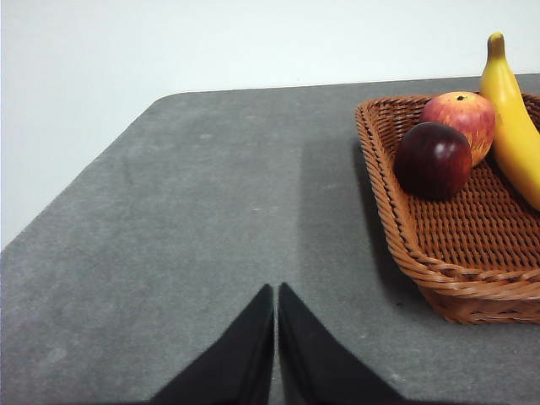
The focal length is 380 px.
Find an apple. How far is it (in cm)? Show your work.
Location: (466, 111)
Edges: (437, 96), (491, 142)
Size in pixels = √((491 - 437)² + (142 - 96)²) = 71 px
Actual size ≈ 6.6 cm
Distance from the camera = focal length · actual size / size in pixels = 380 · 6.6 / 71 = 35.3 cm
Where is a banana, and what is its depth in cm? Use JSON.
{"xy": [516, 138], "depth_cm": 34.9}
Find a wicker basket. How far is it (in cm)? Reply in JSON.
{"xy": [467, 248], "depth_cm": 28.9}
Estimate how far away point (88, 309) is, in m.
0.28
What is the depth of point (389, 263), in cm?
29.7
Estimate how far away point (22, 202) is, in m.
0.83
